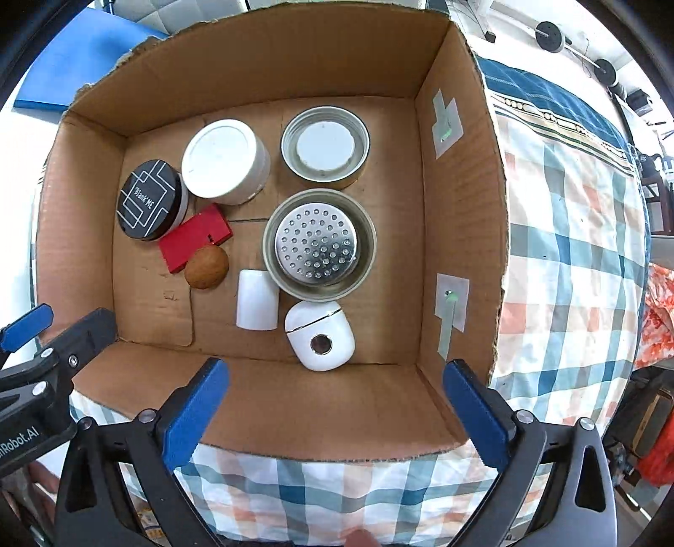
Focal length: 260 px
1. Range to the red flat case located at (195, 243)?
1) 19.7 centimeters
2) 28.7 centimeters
1
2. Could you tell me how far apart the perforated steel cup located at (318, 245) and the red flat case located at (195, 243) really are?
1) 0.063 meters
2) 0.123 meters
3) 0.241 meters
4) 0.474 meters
2
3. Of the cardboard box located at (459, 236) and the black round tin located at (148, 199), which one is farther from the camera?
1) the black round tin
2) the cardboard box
1
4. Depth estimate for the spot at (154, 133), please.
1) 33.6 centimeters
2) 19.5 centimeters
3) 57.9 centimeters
2
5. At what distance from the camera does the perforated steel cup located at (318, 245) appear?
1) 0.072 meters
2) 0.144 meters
2
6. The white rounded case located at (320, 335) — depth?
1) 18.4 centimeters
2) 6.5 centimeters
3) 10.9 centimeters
1
